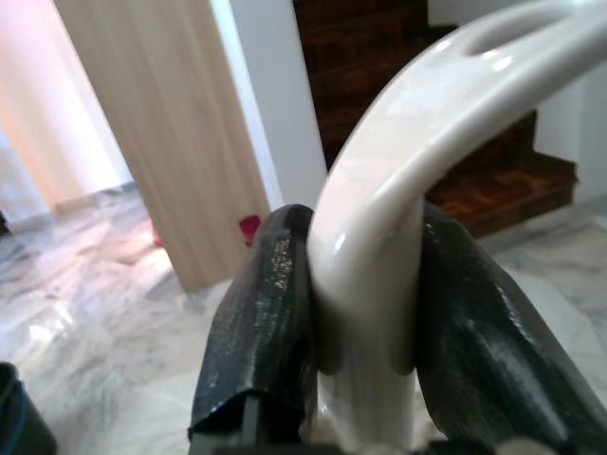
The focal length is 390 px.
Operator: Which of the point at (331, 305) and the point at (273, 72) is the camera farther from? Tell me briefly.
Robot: the point at (273, 72)
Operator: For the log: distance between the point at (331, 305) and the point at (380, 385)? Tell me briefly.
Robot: Around 22 millimetres.
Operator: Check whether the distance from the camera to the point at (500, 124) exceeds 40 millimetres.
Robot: Yep.
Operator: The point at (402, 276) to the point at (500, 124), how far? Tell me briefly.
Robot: They're about 48 millimetres apart.
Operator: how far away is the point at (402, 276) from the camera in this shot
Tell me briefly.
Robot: Its depth is about 62 millimetres.
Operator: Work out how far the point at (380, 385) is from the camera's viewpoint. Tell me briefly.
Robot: Looks like 74 millimetres.
